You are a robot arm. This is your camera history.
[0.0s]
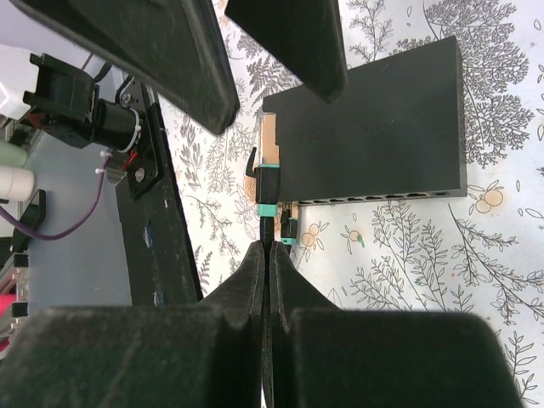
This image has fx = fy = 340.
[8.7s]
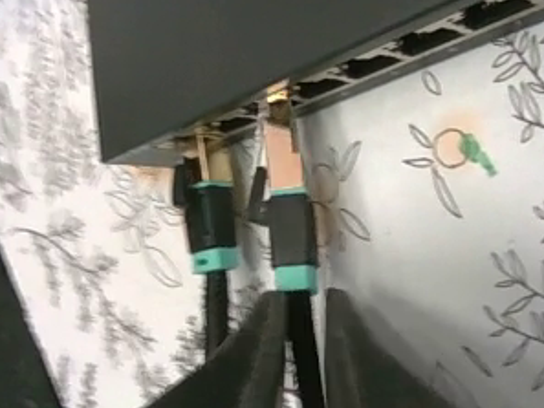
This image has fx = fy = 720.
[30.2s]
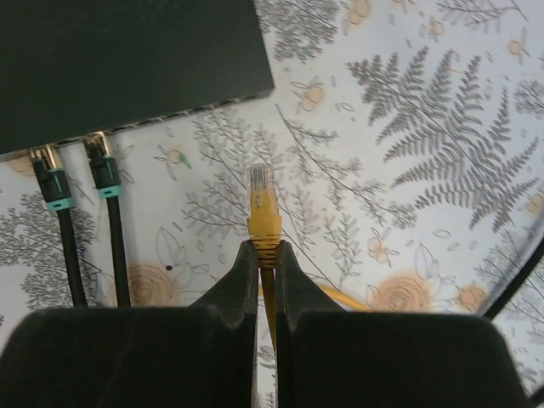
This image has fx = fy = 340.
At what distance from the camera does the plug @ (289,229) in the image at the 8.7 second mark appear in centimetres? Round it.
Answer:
About 15 centimeters.
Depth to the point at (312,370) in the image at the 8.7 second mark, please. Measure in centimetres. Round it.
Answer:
15 centimeters, roughly.
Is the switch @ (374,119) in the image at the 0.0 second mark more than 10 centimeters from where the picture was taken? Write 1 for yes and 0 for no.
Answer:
1
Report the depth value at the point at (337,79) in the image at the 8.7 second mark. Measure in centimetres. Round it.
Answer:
Close to 15 centimeters.
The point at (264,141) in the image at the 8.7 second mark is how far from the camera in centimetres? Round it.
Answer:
Depth: 16 centimeters.
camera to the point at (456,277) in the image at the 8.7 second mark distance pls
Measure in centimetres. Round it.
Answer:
Around 14 centimeters.
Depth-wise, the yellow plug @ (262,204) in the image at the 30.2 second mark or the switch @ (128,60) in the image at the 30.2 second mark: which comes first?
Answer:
The yellow plug is nearer the lens.
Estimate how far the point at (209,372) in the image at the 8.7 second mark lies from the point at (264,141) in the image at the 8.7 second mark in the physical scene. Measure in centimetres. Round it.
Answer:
Just about 7 centimeters.
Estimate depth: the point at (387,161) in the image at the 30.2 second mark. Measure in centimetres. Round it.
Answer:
I'd estimate 22 centimeters.
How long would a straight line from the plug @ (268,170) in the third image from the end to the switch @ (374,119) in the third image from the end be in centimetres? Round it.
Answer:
It comes to 13 centimeters.
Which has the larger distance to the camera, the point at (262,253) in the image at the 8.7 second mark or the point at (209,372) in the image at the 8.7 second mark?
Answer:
The point at (262,253) in the image at the 8.7 second mark is the more distant one.
